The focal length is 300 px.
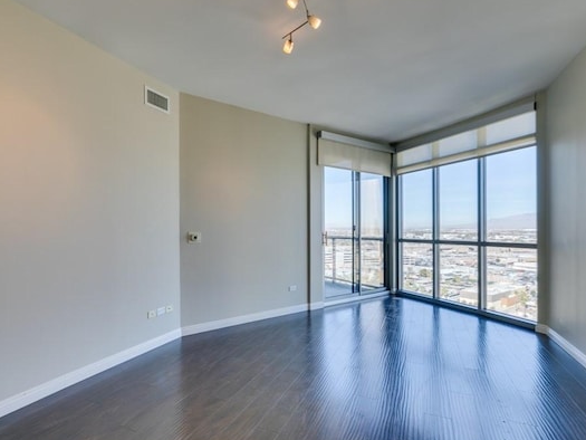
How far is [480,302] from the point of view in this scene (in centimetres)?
474

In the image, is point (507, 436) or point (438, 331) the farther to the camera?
point (438, 331)

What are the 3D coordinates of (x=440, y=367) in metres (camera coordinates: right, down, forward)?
(1.39, 1.41, 2.91)

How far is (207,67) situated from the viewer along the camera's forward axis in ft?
10.3

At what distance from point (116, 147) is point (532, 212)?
16.5 ft

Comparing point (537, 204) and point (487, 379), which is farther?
point (537, 204)

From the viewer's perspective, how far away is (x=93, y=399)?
232 cm

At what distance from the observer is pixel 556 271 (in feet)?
12.0

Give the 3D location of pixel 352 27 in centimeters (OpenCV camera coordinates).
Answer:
(47, -156, 252)

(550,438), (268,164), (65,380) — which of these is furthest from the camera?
(268,164)

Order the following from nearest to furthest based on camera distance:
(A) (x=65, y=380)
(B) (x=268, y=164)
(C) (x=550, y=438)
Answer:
(C) (x=550, y=438) < (A) (x=65, y=380) < (B) (x=268, y=164)

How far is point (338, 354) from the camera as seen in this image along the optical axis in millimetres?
3231

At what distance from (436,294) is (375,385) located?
11.2 feet

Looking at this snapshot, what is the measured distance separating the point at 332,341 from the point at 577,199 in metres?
2.94

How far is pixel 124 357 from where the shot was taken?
2.99 metres

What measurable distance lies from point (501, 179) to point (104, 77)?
512 centimetres

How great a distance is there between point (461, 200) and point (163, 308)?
186 inches

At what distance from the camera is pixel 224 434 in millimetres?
1937

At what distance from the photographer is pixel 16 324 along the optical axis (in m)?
2.15

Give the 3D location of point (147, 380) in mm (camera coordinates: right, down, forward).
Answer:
(-1304, 1436, 2640)

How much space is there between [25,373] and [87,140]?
1958 mm

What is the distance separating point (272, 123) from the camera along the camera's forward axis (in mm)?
4645

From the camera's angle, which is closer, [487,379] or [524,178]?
[487,379]
